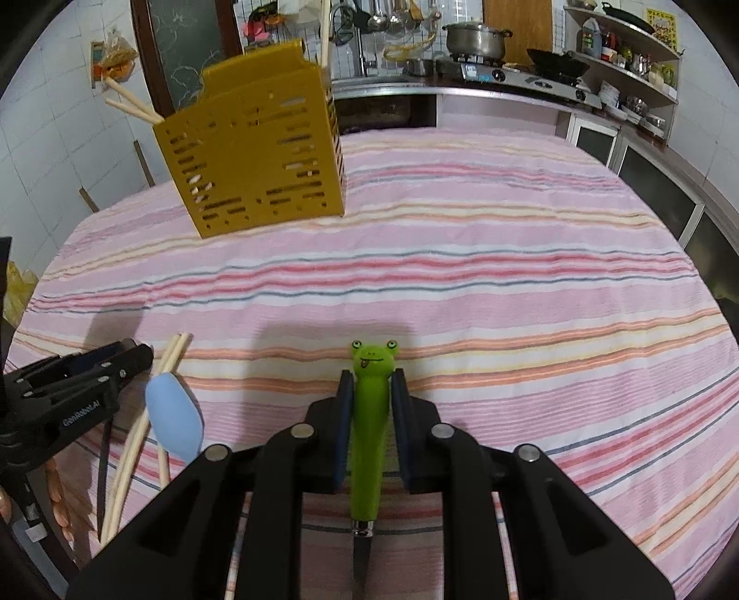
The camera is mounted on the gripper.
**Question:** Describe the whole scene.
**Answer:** A black gripper holds a utensil with a green handle topped by a frog face, above a table covered with a striped cloth. A mustard-yellow basket with slots stands on the table, and another black gripper is at the left near some pale sticks and a light blue flat piece. Behind the table is a kitchen with a stove, pots, hanging utensils and corner shelves.

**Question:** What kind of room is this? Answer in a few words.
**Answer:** A kitchen with tiled walls

**Question:** Tell me which of the point located at <369, 424> and the surface at <273, 408> sits nearer to the lens.
**Answer:** The point located at <369, 424> sits closer.

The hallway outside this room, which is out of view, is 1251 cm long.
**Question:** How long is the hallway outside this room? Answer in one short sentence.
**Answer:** The hallway is 1251 cm long.

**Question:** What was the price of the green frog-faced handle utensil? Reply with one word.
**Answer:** Unknown

